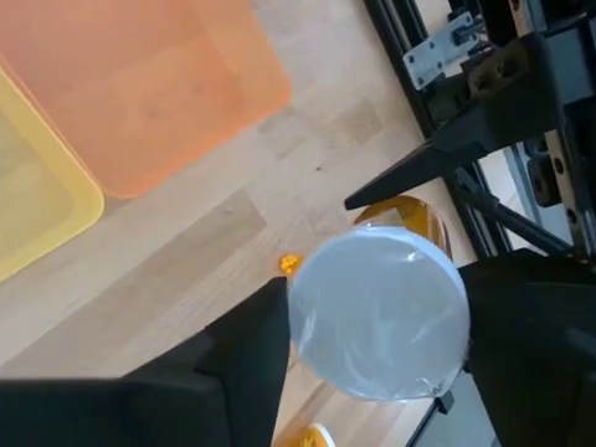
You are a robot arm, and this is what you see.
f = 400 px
Please tell me the depth of the spot at <144, 235> as seen from the camera.
a. 220 mm
b. 134 mm
c. 362 mm
d. 596 mm
-> c
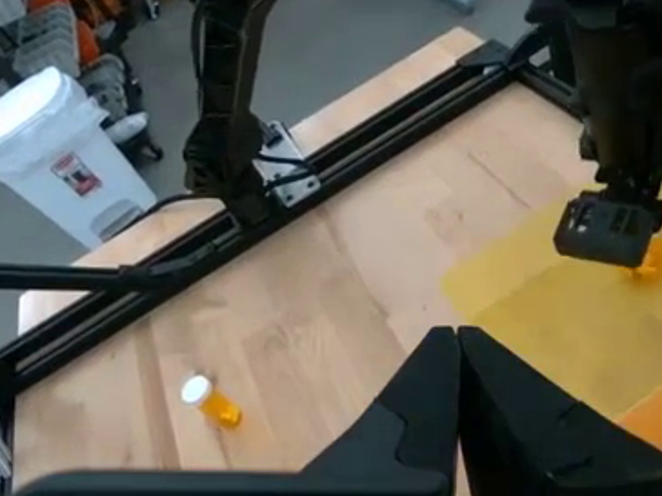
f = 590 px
Please tell me the depth of the spot at <168, 113> as seen from the camera.
a. 3099 mm
b. 1513 mm
c. 738 mm
-> a
